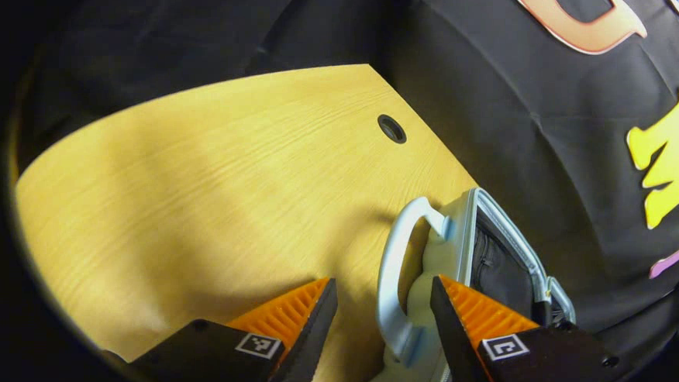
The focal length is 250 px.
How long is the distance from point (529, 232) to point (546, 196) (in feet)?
0.376

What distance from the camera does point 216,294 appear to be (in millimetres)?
102

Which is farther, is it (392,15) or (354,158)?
(392,15)

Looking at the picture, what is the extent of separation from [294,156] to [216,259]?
9.9cm

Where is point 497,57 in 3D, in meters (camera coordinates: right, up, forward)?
(0.235, 0.239, 0.271)

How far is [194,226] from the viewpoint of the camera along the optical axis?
11.2cm

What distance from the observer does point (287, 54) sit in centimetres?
42.6

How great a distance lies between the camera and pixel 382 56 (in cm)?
37.1

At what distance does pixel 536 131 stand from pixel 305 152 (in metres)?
0.382

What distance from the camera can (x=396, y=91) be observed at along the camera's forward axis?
39.8cm

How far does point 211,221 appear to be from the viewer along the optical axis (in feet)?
0.396

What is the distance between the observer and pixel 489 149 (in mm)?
369

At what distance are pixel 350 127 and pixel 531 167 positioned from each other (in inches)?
13.80

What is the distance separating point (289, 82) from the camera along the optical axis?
217 millimetres

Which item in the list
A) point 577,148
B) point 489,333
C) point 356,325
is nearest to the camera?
point 489,333

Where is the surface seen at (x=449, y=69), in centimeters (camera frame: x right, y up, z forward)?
(16.9, 22.6, 32.3)

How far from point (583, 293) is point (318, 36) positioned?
1.083 m

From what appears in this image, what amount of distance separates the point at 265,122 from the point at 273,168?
0.046 m

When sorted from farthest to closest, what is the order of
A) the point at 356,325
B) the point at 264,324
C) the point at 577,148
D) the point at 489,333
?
the point at 577,148 > the point at 356,325 > the point at 264,324 > the point at 489,333

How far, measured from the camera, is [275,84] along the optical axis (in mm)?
203

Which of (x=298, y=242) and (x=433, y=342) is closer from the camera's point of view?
(x=433, y=342)

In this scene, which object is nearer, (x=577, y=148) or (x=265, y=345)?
(x=265, y=345)

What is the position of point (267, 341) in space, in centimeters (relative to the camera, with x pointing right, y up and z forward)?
(-2.9, -6.0, 7.0)
